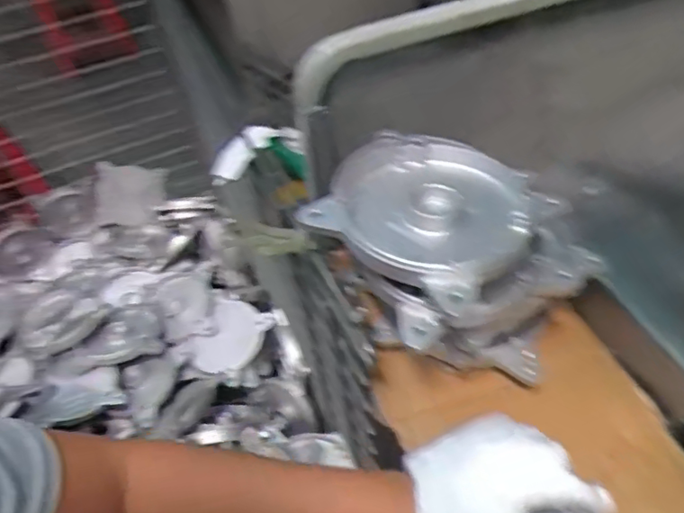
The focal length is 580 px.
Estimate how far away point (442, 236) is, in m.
0.426
